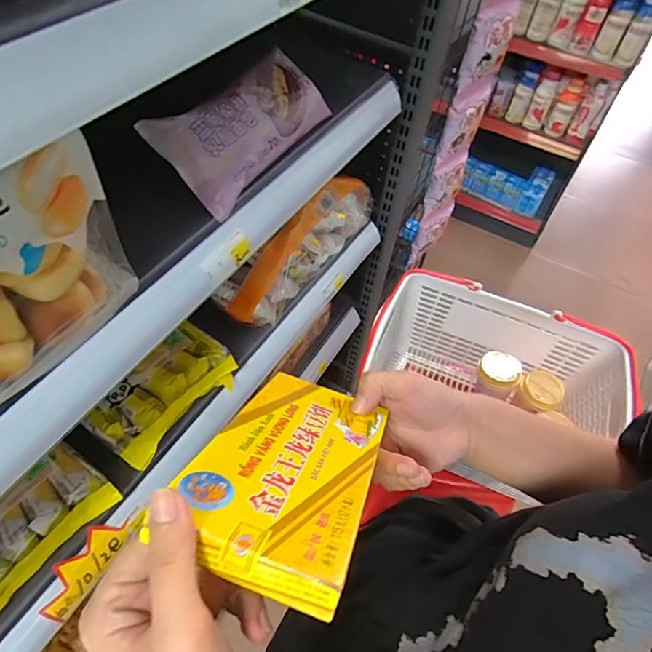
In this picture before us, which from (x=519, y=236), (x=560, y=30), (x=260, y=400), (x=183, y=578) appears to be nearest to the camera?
(x=183, y=578)

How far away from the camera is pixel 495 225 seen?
6.449 ft

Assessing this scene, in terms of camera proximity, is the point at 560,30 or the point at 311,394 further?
the point at 560,30

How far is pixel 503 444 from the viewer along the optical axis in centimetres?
33.8

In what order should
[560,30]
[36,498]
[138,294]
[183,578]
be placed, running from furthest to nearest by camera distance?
1. [560,30]
2. [36,498]
3. [138,294]
4. [183,578]

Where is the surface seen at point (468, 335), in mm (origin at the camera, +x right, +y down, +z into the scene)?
(295, 19, 960)

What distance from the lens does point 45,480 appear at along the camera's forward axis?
478 millimetres

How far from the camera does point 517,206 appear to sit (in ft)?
6.046

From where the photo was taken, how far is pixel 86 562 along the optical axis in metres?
0.496

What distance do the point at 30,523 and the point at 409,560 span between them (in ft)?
1.210

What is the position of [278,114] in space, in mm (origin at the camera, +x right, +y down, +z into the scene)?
(-48, -213, 469)

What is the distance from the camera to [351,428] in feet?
0.962

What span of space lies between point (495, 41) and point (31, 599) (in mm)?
951

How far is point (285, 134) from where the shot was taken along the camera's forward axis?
481mm

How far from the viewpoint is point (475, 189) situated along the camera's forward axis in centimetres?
186.4

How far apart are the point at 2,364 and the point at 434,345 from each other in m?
0.832

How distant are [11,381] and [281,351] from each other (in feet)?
1.306

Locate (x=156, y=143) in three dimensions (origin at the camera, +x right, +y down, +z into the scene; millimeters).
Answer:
(-155, -167, 426)

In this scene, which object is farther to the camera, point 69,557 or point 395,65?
point 395,65

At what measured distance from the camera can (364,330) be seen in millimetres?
1118

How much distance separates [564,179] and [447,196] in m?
1.117

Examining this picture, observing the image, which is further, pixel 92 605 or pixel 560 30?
pixel 560 30

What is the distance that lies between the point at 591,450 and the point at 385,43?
0.612 metres
